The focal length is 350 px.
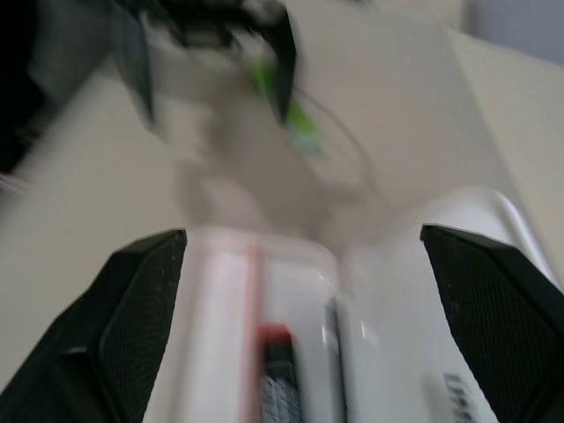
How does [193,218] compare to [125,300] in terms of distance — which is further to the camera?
[193,218]

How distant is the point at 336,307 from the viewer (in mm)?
215

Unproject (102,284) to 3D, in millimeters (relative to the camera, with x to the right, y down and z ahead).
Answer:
(-33, 14, 66)

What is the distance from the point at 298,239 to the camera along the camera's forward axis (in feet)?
0.804

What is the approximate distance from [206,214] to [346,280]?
0.101 metres

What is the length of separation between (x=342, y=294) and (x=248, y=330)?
6.1 centimetres

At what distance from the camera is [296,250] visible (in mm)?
237

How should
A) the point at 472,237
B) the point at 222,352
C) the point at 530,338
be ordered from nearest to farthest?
the point at 530,338, the point at 472,237, the point at 222,352

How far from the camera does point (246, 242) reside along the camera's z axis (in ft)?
0.759

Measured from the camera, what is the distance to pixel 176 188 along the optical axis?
9.42 inches

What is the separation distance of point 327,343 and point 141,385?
152 millimetres

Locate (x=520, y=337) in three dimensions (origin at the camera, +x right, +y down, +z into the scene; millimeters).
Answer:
(45, 23, 63)

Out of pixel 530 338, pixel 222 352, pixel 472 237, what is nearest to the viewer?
pixel 530 338

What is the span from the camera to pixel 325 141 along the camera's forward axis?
0.307m

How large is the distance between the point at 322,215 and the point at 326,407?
128 mm

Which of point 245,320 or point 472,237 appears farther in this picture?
point 245,320

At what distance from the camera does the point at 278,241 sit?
0.239 metres

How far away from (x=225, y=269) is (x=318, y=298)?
2.41 inches

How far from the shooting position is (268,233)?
0.787 feet

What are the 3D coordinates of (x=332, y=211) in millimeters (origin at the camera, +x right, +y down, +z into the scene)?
(42, 0, 265)

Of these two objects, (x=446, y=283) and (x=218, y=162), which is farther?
(x=218, y=162)

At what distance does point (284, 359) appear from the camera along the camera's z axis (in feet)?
0.611

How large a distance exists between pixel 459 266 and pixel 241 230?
6.52 inches
